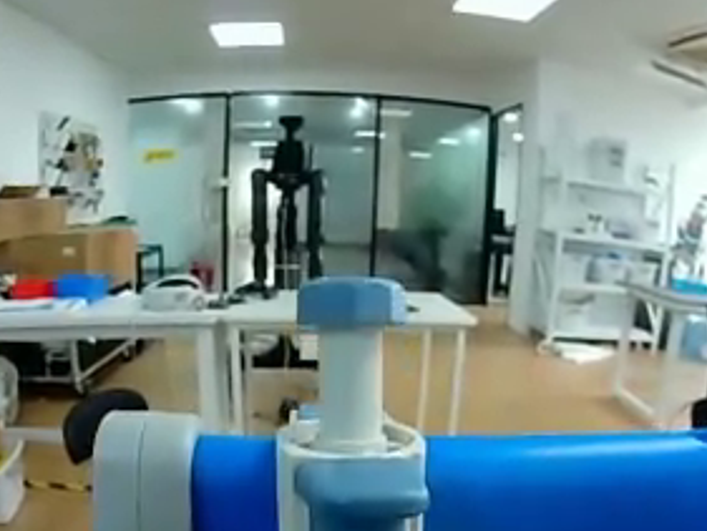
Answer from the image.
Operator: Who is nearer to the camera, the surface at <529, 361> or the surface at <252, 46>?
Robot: the surface at <529, 361>
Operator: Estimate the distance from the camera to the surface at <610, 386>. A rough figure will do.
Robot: 3.3 meters
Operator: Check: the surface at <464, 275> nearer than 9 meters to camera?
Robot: yep
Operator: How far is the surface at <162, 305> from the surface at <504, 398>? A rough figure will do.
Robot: 2.2 meters
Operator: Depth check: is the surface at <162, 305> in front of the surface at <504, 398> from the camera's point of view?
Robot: yep
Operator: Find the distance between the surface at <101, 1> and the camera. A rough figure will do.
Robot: 3.2 meters
